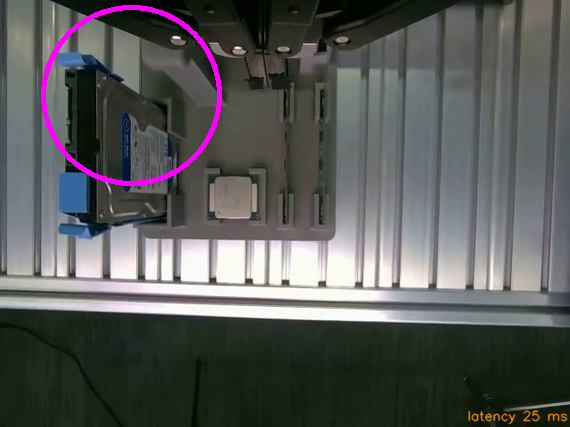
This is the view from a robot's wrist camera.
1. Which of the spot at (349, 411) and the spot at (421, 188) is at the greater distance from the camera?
the spot at (349, 411)
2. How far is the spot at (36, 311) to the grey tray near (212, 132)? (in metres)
1.327 m
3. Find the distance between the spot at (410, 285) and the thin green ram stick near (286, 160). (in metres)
0.189 m
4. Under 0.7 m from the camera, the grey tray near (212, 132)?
yes
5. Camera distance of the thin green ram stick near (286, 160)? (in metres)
0.367 m
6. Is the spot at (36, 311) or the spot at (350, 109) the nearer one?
the spot at (350, 109)
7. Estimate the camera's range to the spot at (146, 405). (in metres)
1.287 m
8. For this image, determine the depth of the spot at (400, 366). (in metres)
1.226 m
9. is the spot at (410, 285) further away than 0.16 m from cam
yes
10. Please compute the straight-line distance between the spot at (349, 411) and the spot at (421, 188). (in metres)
1.153 m
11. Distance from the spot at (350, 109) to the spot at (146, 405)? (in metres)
1.369 m
